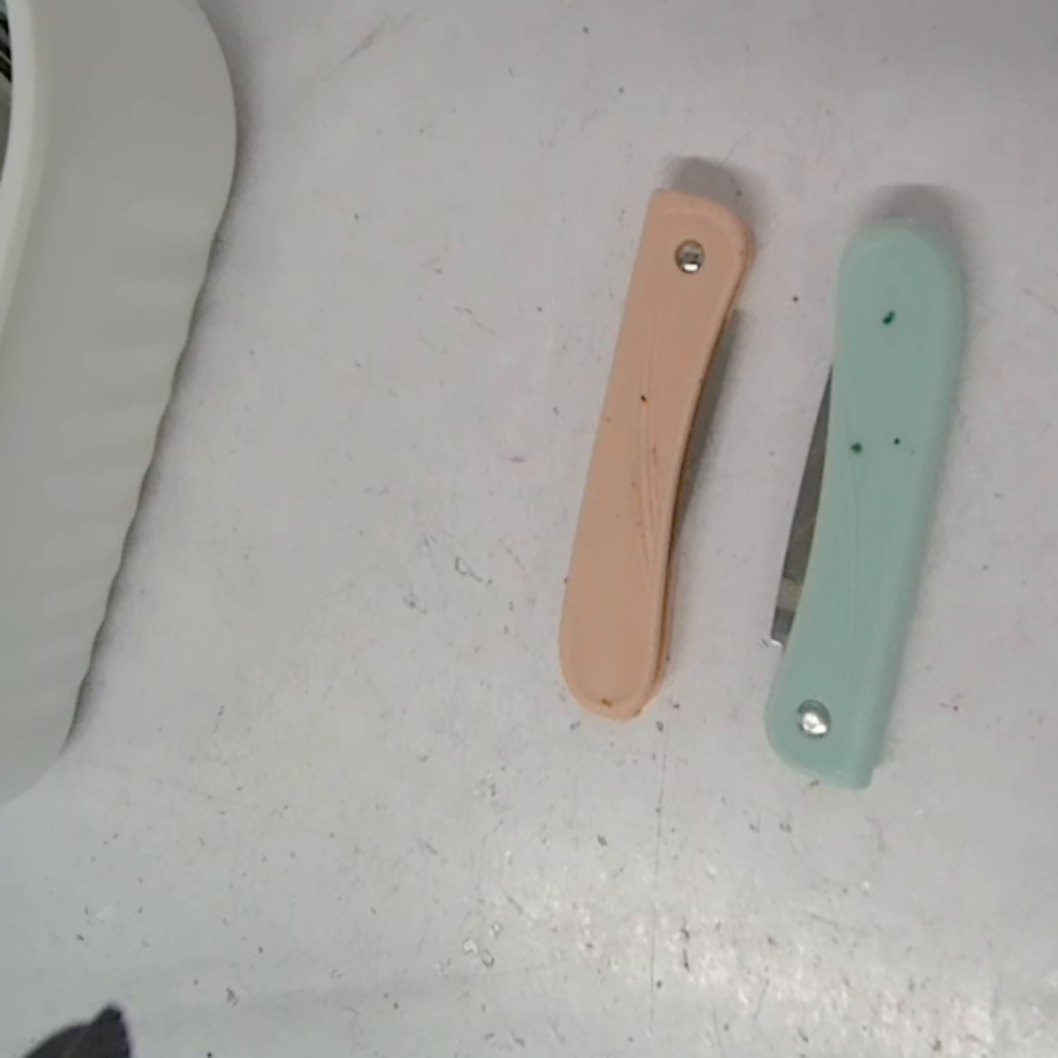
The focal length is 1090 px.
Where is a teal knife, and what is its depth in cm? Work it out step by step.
Pixel: (870, 484)
Edge pixels: (813, 775), (919, 226)
Span in the image = sqrt((919 - 813)**2 + (775 - 226)**2) = 559 px
Physical span ~ 9.6 cm
Distance = focal length * physical span / span in the image = 1090 * 9.6 / 559 = 18.7 cm
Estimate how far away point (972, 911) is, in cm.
20.4
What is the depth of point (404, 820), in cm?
26.0
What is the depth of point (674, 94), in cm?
21.5
